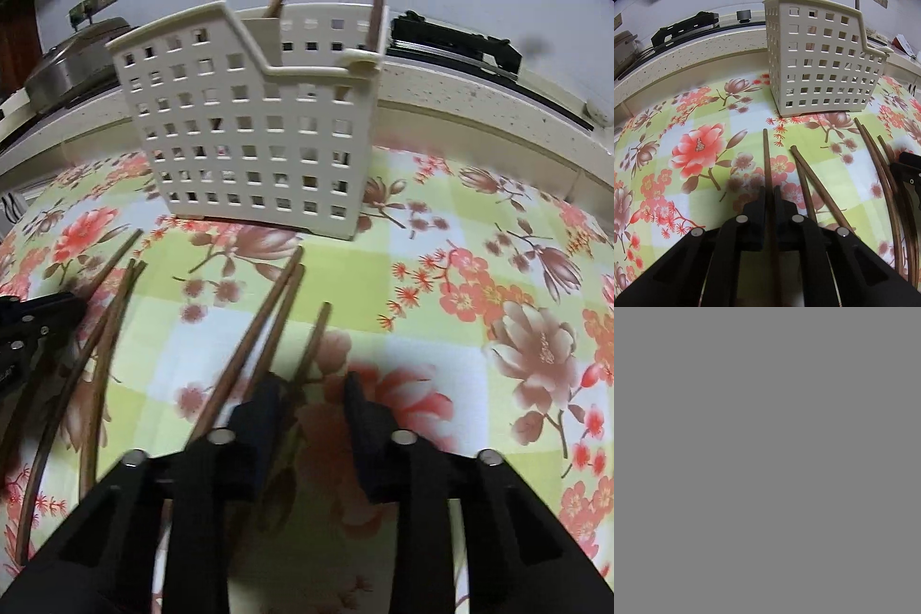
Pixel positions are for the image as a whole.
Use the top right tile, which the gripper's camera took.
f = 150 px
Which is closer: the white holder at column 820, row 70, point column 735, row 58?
The white holder at column 820, row 70

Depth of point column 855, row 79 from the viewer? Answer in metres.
0.143 metres

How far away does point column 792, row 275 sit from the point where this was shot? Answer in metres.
0.087 metres

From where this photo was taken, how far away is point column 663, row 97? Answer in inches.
9.4 inches

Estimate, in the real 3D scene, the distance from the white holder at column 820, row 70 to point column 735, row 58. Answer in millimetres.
171 millimetres

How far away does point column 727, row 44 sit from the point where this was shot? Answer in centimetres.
18.2 centimetres

